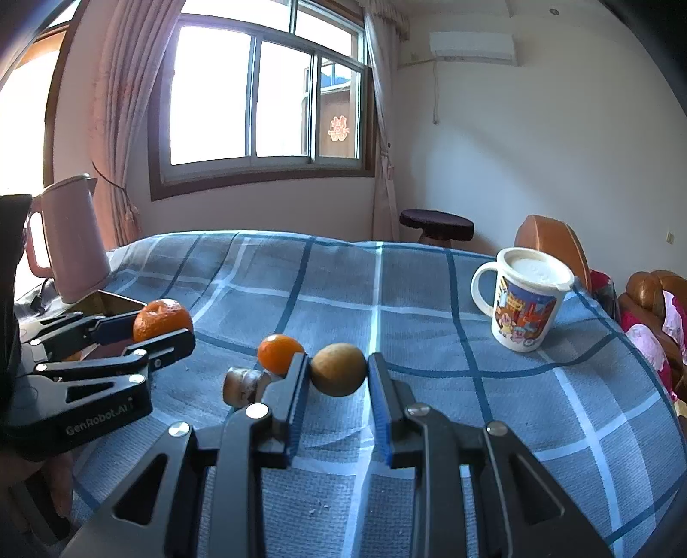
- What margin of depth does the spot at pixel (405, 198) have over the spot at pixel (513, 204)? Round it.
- 0.6 m
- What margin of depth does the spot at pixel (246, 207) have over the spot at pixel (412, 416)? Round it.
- 1.3 m
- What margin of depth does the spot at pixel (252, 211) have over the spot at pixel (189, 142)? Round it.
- 0.4 m
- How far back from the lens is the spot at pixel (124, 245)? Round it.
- 0.8 m
